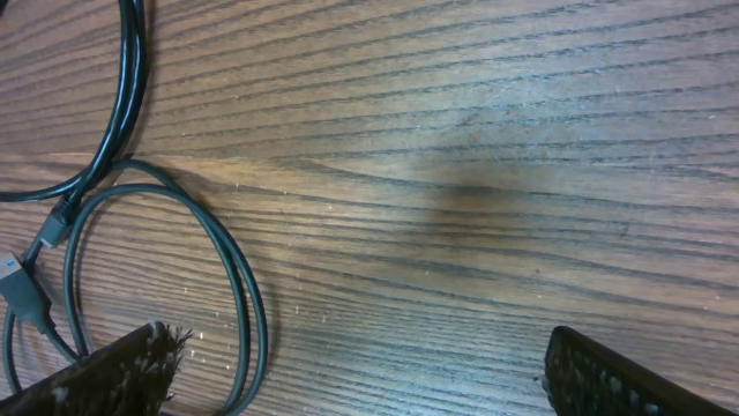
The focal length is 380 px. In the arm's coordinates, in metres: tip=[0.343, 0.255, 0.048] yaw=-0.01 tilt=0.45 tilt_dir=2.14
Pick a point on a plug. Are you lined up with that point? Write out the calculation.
Plug: pixel (21, 290)
Where the gripper would land: (402, 286)
Gap right in the image ~ -0.210 m
Gap up in the image ~ -0.019 m
Image right, in the arm's axes = (cos(yaw), sin(yaw)) = (cos(-0.01), sin(-0.01)) = (1.000, -0.010)
Image up, in the arm's axes = (-sin(yaw), cos(yaw)) = (0.010, 1.000)
Move = gap right * image right + gap up * image up = -0.210 * (1.000, -0.010) + (-0.019) * (0.010, 1.000) = (-0.210, -0.017) m
Goal = tip + move = (0.343, 0.255) + (-0.210, -0.017) = (0.133, 0.238) m
Distance to move = sqrt((-0.210)**2 + (-0.017)**2) = 0.211 m
Lined up (within 0.02 m)? 0.211 >= 0.02, so no
